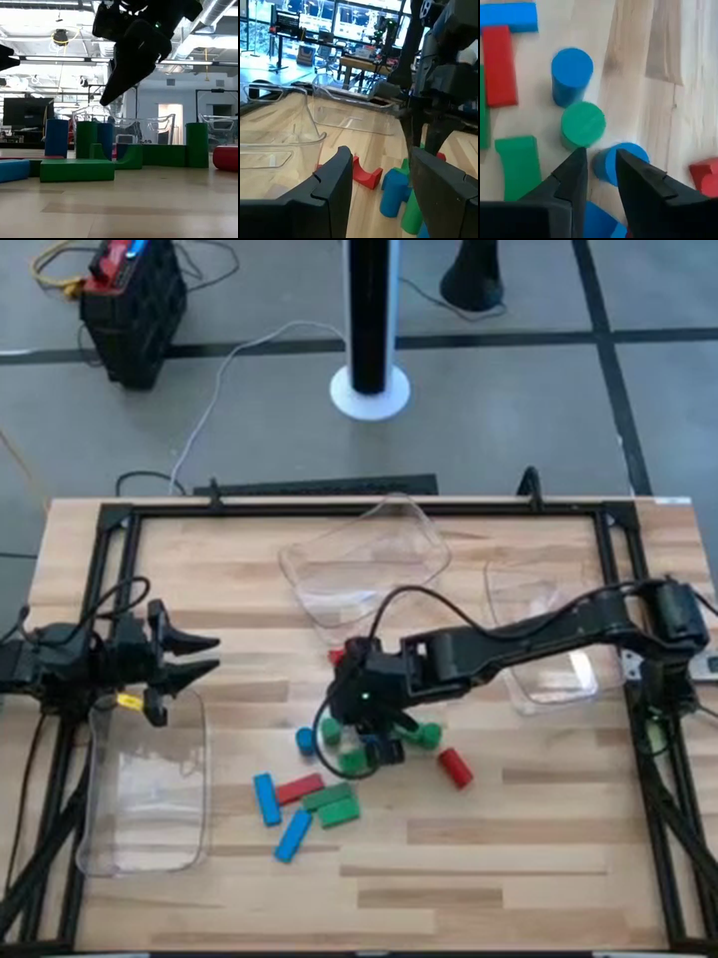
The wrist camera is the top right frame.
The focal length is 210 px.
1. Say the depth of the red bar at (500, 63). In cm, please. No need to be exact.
19 centimeters
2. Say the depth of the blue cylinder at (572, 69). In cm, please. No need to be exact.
15 centimeters
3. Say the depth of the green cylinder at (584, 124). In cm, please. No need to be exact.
14 centimeters
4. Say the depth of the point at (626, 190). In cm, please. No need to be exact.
9 centimeters
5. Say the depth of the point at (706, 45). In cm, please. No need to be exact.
24 centimeters
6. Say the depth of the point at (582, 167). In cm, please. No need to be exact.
8 centimeters
